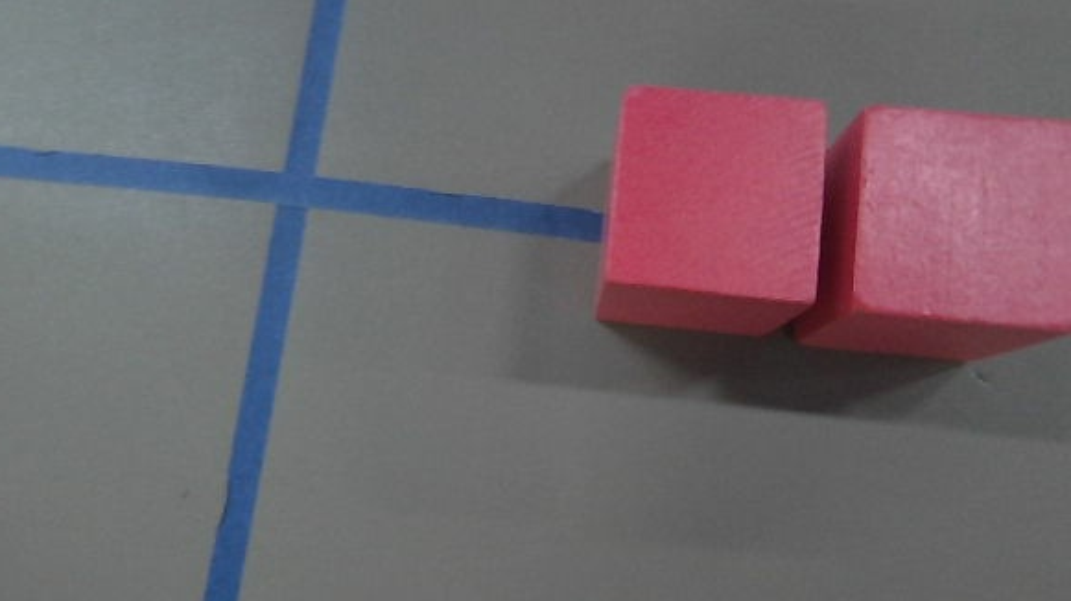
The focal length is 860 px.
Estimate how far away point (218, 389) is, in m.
0.258
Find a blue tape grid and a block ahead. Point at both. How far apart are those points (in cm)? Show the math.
Blue tape grid: at (294, 188), depth ≈ 26.5 cm
Block ahead: at (946, 244), depth ≈ 19.8 cm
Difference across the image ≈ 16.7 cm
Depth difference = 26.5 − 19.8 = 6.7 cm
Total distance = √(difference across the image² + depth difference²) = √(16.7² + 6.7²) = 18.0 cm
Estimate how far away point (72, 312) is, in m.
0.264
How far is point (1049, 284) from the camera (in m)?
0.194
